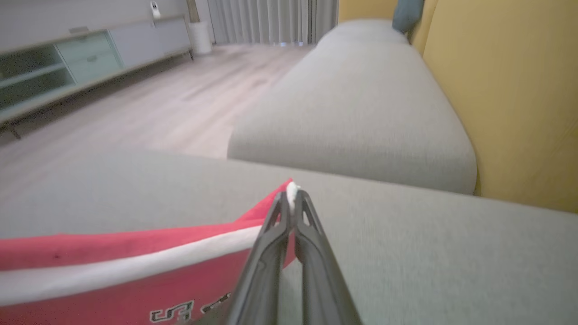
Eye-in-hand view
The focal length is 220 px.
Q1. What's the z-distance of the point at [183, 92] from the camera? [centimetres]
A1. Approximately 182.0 cm.

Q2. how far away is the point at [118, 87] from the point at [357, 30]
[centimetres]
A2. Approximately 216.7 cm.

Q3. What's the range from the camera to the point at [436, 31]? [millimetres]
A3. Approximately 929 mm.

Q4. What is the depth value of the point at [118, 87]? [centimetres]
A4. Approximately 206.4 cm.

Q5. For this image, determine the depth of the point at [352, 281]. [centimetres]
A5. Approximately 20.3 cm.

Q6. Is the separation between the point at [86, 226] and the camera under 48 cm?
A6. Yes.

